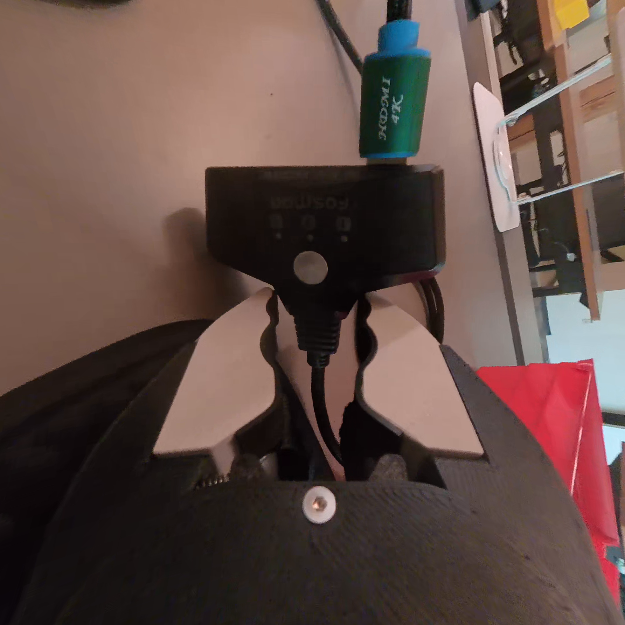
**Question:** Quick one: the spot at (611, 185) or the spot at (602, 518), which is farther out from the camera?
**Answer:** Probably the spot at (611, 185).

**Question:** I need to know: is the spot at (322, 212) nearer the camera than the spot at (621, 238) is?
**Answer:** Yes

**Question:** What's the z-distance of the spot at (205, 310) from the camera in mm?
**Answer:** It's about 131mm away.

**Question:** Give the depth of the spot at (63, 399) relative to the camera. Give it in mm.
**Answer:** 87mm from the camera.

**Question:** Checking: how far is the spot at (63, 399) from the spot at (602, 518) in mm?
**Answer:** My estimate is 482mm.

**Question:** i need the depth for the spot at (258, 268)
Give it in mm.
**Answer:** Around 114mm.

